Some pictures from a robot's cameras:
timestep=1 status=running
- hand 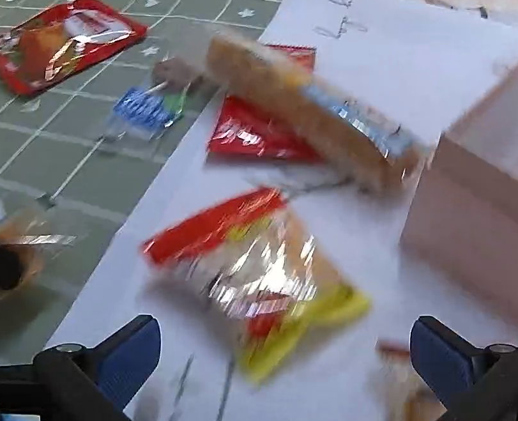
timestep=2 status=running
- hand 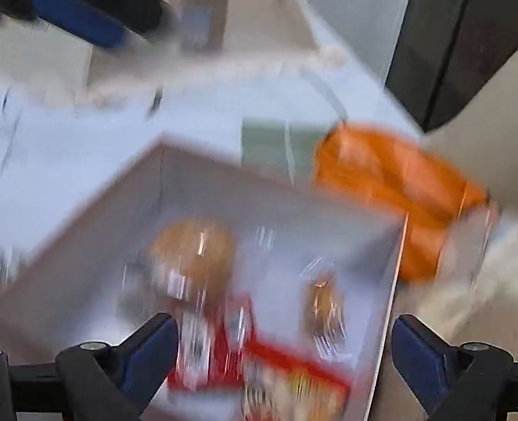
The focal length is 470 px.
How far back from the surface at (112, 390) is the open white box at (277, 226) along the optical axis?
28.4cm
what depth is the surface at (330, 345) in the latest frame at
30.4cm
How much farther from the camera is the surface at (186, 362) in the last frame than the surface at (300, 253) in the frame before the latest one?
7.7cm
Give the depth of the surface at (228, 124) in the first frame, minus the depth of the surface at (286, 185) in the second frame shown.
-6.4cm
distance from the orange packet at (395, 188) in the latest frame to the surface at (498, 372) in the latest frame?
29.6cm
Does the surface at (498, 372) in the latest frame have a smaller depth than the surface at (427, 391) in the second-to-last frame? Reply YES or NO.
YES
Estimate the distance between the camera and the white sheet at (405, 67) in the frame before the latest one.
35.2cm
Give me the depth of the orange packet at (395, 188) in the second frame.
36.3cm
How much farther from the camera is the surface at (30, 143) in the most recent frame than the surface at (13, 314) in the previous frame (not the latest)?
23.5cm
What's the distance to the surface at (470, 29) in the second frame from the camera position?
146.3cm
